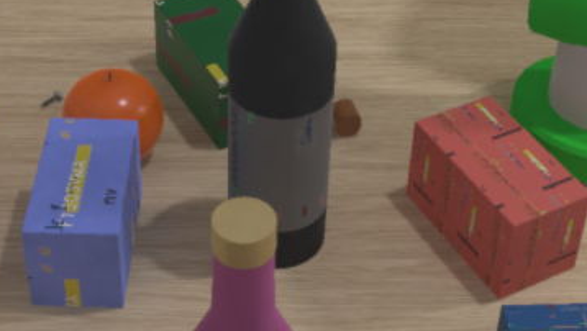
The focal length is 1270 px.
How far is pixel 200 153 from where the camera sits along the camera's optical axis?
1.069 m

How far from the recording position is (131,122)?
3.207 feet

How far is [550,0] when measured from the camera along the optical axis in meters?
0.980

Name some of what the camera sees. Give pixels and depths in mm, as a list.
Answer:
- charger [346,117]: 1072 mm

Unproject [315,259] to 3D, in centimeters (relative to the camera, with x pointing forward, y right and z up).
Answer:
(98.4, 1.7, -7.2)

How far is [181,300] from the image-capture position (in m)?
0.949

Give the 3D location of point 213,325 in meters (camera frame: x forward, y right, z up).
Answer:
(0.626, -0.039, -0.078)

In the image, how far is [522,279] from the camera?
95.6 cm

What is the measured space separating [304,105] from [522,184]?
0.183 metres

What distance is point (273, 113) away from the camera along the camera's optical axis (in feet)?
2.857

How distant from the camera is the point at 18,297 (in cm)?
94.7

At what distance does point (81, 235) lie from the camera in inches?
35.05
